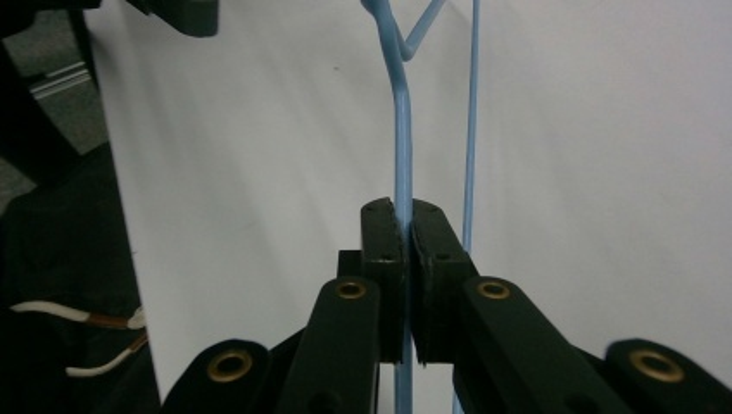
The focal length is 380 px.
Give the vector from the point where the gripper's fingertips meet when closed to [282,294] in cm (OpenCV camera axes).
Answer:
(-5.4, 4.2, 9.4)

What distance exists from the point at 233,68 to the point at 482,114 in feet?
0.605

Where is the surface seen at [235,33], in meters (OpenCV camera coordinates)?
(-0.103, -0.138, 0.297)

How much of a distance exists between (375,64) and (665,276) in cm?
21.9

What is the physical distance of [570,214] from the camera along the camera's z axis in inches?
8.39

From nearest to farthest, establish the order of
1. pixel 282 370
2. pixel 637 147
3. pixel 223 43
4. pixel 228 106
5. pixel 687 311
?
1. pixel 282 370
2. pixel 687 311
3. pixel 637 147
4. pixel 228 106
5. pixel 223 43

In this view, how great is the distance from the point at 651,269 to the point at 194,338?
0.246 meters

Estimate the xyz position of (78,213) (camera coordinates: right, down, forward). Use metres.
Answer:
(-0.253, 0.006, 0.328)

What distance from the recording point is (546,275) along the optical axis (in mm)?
200

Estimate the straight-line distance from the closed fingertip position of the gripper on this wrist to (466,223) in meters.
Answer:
0.114

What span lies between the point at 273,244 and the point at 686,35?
0.315 metres

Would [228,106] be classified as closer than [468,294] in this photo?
No

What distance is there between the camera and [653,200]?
213mm

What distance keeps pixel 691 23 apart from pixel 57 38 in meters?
1.540

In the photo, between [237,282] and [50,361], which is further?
[50,361]

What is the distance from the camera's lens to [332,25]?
0.960ft

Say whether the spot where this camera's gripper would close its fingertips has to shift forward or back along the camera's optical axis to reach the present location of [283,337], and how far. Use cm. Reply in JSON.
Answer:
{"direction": "forward", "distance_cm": 8.4}

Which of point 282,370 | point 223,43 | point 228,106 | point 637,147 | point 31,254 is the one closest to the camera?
point 282,370

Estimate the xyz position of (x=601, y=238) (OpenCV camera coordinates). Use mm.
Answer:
(130, 18, 206)

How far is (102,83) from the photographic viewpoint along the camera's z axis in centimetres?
28.4

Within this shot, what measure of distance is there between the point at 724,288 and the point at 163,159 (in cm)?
33.2

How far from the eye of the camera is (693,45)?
0.257m

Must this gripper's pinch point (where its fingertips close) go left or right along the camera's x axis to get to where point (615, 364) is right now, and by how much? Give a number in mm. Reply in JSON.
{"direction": "right", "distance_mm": 27}

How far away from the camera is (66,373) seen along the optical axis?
0.280m

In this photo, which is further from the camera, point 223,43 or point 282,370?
point 223,43

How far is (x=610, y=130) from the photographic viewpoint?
0.234 meters

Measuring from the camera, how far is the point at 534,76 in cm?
25.7
